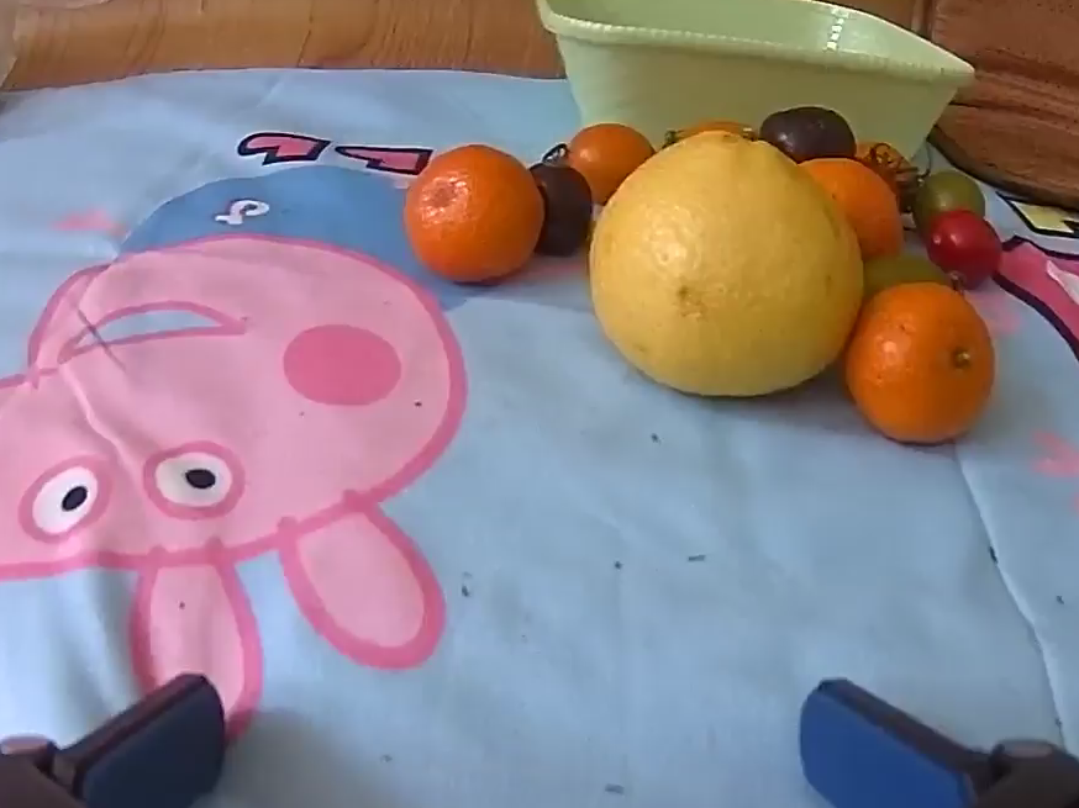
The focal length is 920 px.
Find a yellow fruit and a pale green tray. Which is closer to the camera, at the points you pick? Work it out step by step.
Yellow fruit: pixel (724, 265), depth ≈ 18.5 cm
Pale green tray: pixel (656, 54), depth ≈ 29.4 cm
Comparison: 18.5 < 29.4
Answer: yellow fruit
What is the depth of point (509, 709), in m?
0.151
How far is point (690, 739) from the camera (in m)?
0.147
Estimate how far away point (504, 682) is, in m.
0.155
